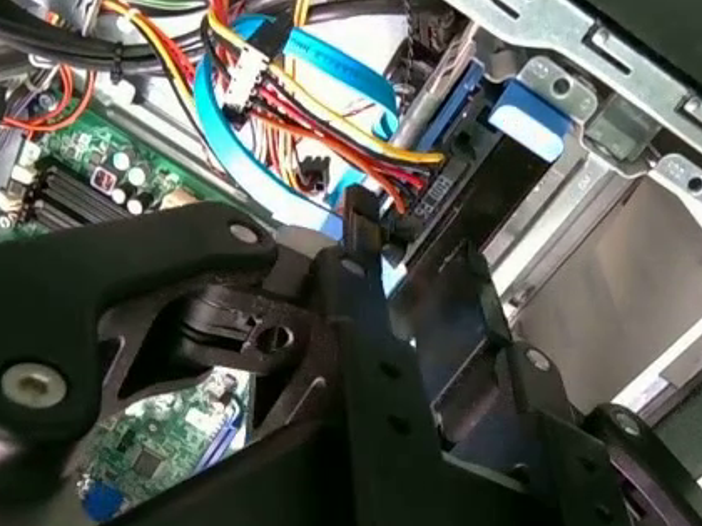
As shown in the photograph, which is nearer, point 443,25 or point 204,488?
point 204,488

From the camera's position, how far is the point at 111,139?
0.315 m

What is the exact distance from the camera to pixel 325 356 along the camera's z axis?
0.097 metres

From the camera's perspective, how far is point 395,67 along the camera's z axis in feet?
0.842

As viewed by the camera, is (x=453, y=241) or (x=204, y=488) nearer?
(x=204, y=488)

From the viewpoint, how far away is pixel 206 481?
0.073 meters

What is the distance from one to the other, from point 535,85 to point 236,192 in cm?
20.6

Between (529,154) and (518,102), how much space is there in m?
0.015

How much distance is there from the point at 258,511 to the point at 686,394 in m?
0.112

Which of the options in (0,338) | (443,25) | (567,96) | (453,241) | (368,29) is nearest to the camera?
(0,338)

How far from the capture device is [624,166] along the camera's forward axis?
0.143 metres

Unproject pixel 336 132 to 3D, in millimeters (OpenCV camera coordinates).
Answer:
(-3, -28, 147)

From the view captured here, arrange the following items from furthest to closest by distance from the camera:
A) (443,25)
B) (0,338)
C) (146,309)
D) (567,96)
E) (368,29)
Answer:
(368,29) → (443,25) → (567,96) → (146,309) → (0,338)

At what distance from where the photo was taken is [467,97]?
150mm

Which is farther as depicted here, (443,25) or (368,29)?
(368,29)

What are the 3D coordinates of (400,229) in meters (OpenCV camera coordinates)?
(0.011, -0.008, 0.153)

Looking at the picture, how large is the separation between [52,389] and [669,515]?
0.303 feet

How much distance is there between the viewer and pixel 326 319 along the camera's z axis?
102 millimetres

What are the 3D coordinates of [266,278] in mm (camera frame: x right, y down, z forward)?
(-14, 3, 113)

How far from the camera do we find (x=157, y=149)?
31.8cm

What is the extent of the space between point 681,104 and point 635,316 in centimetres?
11.0

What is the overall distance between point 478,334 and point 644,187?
0.583 ft

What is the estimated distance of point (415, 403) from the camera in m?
0.088
